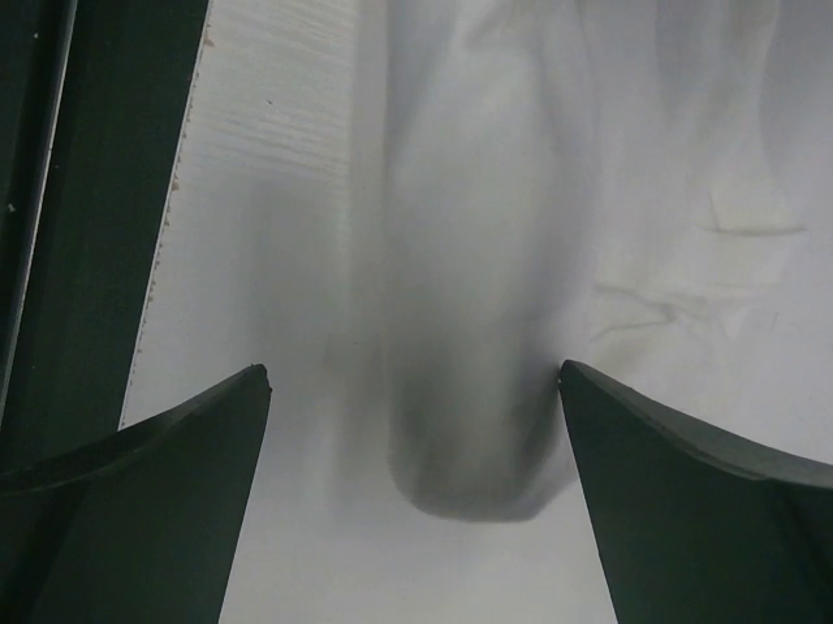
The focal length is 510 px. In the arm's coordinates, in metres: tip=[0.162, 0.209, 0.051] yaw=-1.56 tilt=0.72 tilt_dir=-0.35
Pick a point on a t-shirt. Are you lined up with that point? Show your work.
T-shirt: pixel (469, 260)
Spot straight below the gripper: (379, 344)
Error right in the picture ≈ 0.028 m
Error up in the picture ≈ 0.031 m
Picture right, in the arm's axes = (cos(yaw), sin(yaw)) = (cos(-1.56), sin(-1.56)) = (0.011, -1.000)
Picture up, in the arm's axes = (-sin(yaw), cos(yaw)) = (1.000, 0.011)
Move = error right × picture right + error up × picture up = 0.028 × (0.011, -1.000) + 0.031 × (1.000, 0.011) = (0.031, -0.028) m
New position = tip + move = (0.162, 0.209) + (0.031, -0.028) = (0.193, 0.181) m
Length of the move = √(0.031² + (-0.028)²) = 0.042 m
Lined up (within 0.02 m)? 0.042 ≥ 0.02, so no
